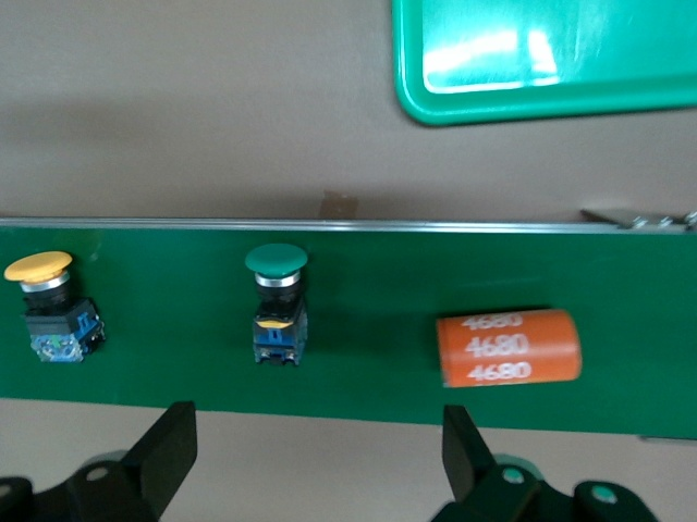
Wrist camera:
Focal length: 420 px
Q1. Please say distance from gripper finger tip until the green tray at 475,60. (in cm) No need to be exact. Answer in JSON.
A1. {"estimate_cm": 27}

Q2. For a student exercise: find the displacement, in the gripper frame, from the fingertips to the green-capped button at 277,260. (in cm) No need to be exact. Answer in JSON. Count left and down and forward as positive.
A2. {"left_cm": 4, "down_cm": -5, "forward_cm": 11}

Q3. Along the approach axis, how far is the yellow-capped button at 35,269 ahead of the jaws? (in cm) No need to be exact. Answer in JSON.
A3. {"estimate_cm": 12}

